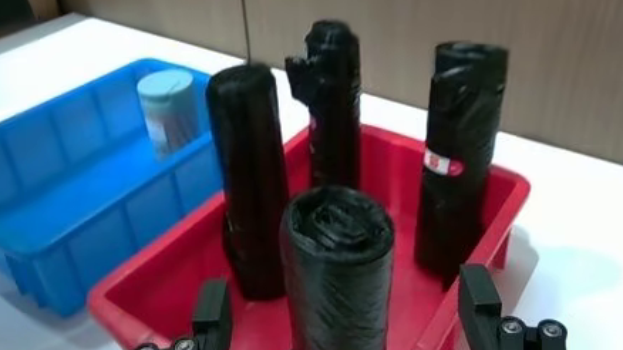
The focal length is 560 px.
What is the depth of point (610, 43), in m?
0.481
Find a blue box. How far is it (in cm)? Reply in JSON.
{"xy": [6, 185], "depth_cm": 48.2}
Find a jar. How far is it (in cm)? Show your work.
Position in the image: (169, 110)
Edges: (144, 118), (196, 104)
Size in pixels = sqrt((196 - 144)^2 + (118 - 104)^2) = 54 px
Actual size ≈ 4.7 cm
Distance from the camera = focal length * actual size / size in pixels = 560 * 4.7 / 54 = 48.7 cm
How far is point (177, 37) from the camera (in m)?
0.803
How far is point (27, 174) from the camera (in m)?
0.495
